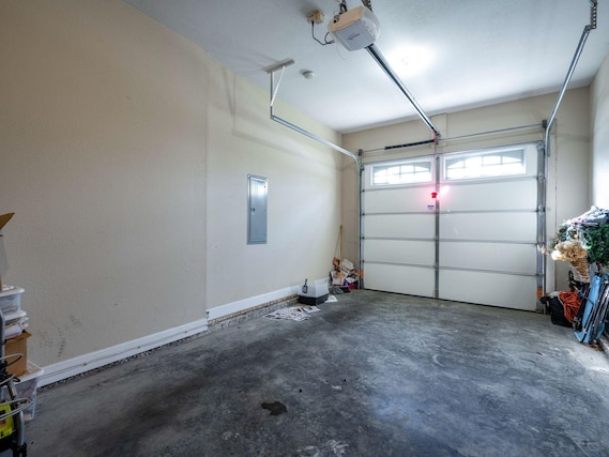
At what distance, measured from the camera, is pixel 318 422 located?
71.1 inches

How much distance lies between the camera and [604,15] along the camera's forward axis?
2.77 meters

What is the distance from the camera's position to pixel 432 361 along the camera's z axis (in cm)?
270

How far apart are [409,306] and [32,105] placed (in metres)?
4.95

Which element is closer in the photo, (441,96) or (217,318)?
(217,318)

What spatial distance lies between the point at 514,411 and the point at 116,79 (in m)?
4.01

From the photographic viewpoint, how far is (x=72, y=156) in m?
2.26

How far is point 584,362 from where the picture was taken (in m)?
2.73

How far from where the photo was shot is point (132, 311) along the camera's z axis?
263 cm

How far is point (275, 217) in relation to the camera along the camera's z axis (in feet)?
14.7

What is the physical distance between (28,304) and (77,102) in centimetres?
158

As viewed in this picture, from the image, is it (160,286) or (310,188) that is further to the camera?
(310,188)

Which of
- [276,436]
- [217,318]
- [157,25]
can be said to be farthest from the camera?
[217,318]

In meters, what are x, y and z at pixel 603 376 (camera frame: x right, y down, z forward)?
(2.47, 1.22, 2.45)

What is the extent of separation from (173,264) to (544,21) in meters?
4.35

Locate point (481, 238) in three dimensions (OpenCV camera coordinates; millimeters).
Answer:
(2896, 160, 4832)

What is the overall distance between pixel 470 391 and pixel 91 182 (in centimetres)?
341

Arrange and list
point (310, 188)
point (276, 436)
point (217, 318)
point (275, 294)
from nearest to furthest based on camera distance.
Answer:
point (276, 436) < point (217, 318) < point (275, 294) < point (310, 188)

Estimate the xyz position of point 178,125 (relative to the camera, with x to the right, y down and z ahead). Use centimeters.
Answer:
(-133, -108, 302)

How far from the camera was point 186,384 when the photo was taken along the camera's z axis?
2.22 metres

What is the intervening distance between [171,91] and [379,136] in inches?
159

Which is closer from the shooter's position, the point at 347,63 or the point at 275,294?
the point at 347,63

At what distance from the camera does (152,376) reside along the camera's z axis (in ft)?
7.67
